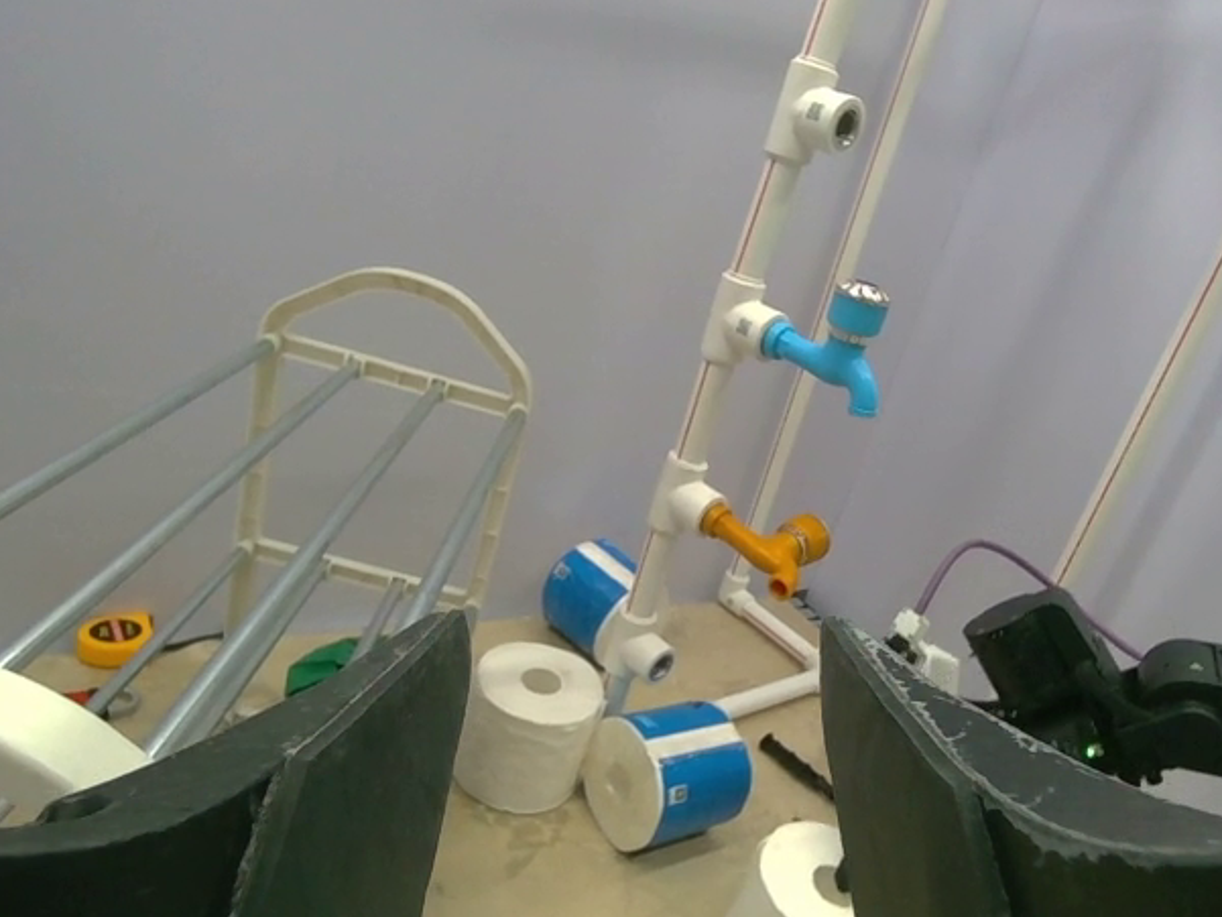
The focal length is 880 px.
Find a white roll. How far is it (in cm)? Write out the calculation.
Pixel: (533, 706)
Edge pixels: (508, 810), (549, 648)
Apparent size = √((549 - 508)² + (810 - 648)²) = 167 px
Actual size ≈ 14.0 cm
Depth = focal length · actual size / apparent size = 880 · 14.0 / 167 = 73.8 cm
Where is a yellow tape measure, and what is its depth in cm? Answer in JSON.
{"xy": [108, 639], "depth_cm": 75.8}
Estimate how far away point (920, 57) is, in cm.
95.1
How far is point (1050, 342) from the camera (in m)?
1.017
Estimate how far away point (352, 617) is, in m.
0.919
